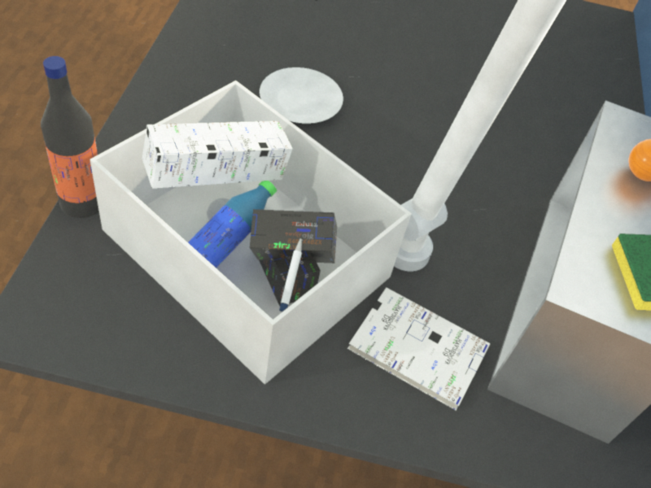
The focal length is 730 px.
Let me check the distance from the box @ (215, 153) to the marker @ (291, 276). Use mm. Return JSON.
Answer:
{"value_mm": 221}
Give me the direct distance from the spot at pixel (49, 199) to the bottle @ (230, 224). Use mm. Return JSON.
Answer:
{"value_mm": 1452}
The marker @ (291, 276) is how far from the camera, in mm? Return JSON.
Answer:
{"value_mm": 1078}
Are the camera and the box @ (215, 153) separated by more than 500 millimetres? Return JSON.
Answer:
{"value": true}
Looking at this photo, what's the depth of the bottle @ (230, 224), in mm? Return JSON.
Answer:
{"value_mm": 1158}
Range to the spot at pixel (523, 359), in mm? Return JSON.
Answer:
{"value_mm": 1056}
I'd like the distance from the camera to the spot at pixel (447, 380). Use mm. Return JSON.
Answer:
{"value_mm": 1129}
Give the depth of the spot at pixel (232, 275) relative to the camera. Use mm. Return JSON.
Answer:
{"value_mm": 1215}
